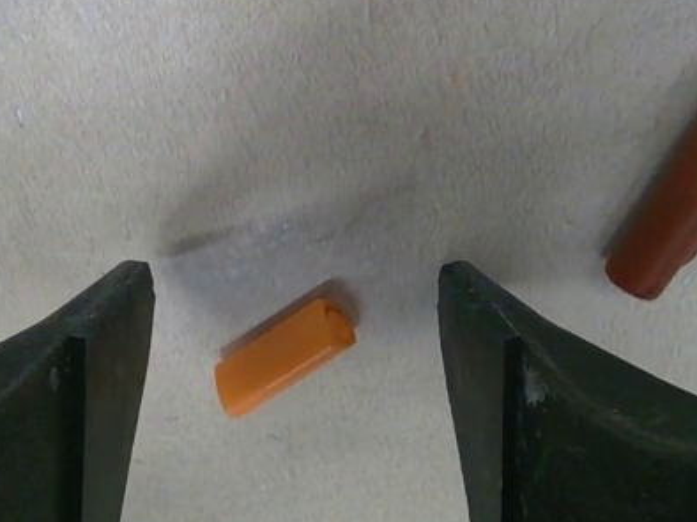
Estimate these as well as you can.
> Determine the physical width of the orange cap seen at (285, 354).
0.012 metres
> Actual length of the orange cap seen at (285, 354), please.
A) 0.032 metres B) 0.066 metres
A) 0.032 metres
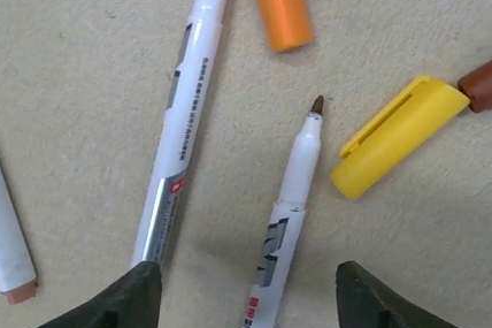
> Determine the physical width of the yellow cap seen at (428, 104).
0.014 metres
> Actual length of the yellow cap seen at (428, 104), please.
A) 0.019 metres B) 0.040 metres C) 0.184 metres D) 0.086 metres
B) 0.040 metres
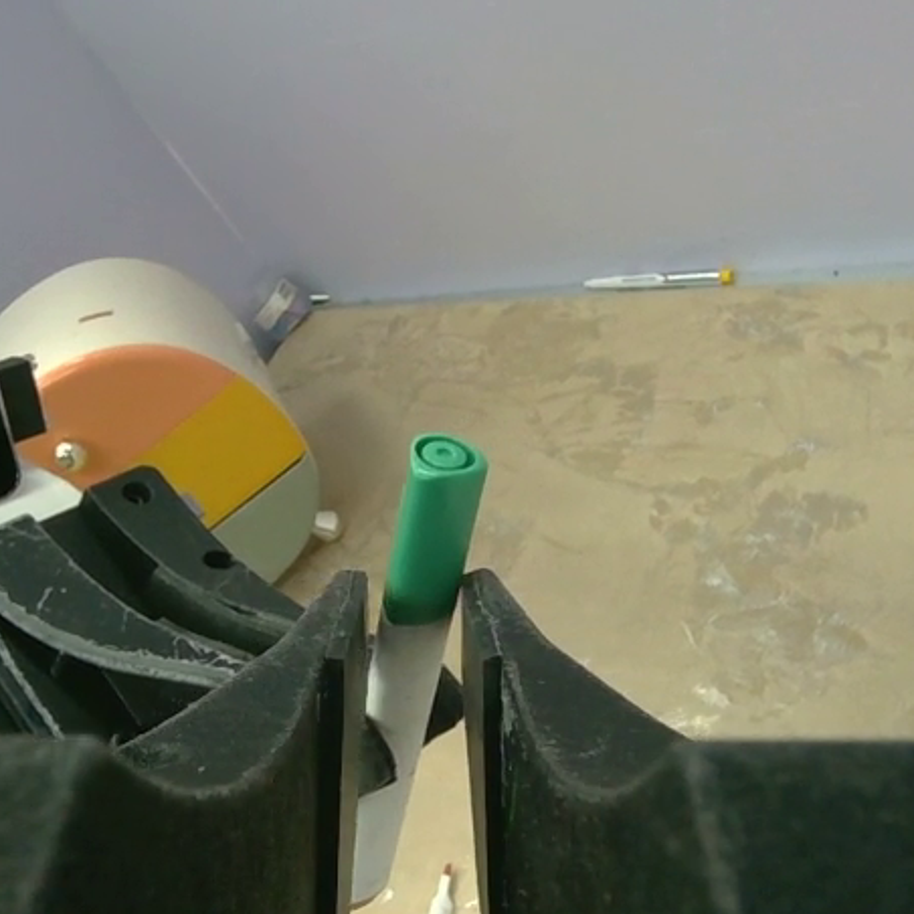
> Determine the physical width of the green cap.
0.011 metres
